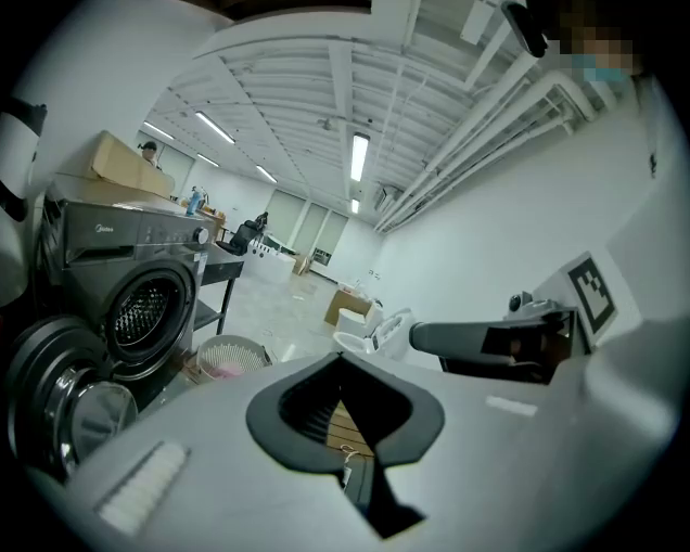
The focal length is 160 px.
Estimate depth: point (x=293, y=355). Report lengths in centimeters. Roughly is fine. I'd say 168 cm.
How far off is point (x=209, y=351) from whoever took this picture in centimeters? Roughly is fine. I'd estimate 64 cm.
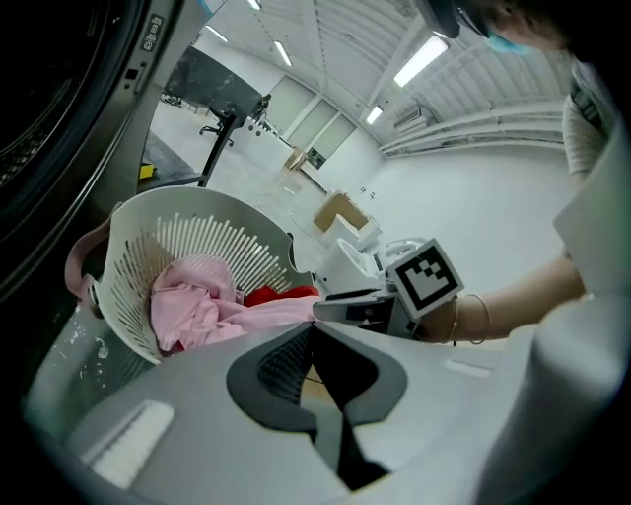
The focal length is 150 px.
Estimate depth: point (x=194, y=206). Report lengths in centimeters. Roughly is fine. I'd say 26 cm.
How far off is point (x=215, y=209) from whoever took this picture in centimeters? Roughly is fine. I'd estimate 30 cm.
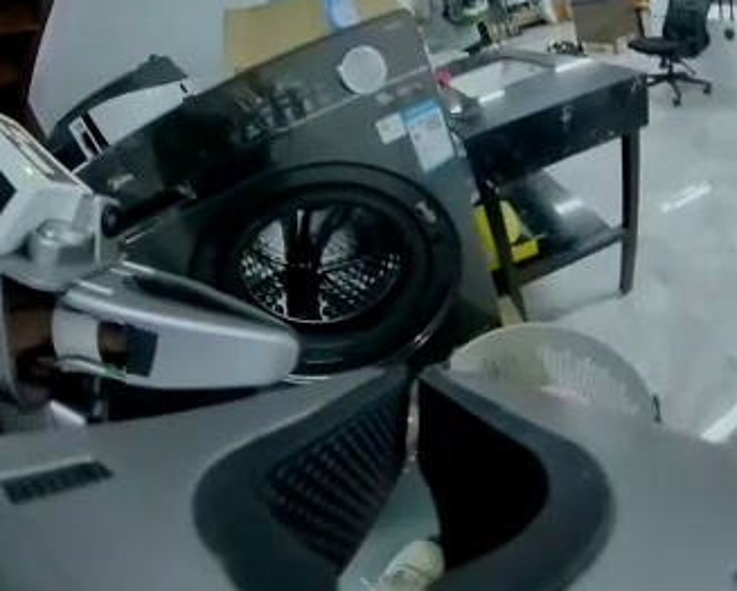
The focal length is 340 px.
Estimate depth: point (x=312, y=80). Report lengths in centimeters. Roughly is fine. I'd say 39 cm.
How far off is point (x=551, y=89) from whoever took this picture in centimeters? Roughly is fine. I'd estimate 64 cm.
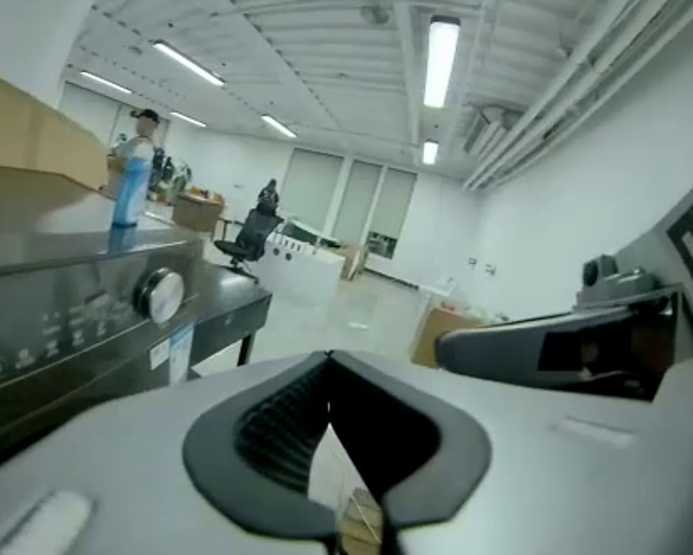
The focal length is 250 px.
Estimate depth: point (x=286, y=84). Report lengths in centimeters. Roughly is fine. I'd say 284 cm.
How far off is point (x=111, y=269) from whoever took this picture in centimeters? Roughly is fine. I'd estimate 19 cm.
